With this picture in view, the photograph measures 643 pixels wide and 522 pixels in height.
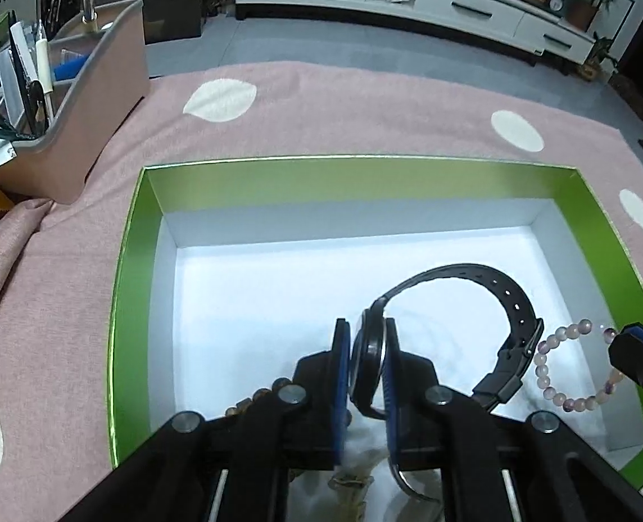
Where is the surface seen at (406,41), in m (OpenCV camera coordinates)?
(0.383, -1.053, 1.378)

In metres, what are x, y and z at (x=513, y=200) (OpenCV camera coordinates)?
(0.133, -0.042, 0.212)

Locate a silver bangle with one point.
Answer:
(406,486)

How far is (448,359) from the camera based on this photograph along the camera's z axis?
190 mm

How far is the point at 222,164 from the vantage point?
0.508ft

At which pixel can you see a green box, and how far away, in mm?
(130, 277), 131 mm

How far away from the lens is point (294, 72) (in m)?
0.32

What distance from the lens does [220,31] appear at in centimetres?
126.1

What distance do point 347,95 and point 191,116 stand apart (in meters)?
0.15

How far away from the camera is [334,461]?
0.214 feet

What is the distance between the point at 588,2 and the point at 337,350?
2.50 m

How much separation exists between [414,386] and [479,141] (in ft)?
0.99

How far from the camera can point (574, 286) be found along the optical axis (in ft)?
0.67

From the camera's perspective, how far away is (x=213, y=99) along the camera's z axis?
0.29 m

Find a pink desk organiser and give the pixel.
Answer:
[82,109]

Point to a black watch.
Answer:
(476, 277)

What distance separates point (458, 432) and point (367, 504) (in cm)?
12.3

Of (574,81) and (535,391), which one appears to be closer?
(535,391)

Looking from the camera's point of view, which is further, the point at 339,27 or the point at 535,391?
the point at 339,27

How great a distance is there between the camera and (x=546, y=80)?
1.45 metres

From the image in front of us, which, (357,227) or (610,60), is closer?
(357,227)
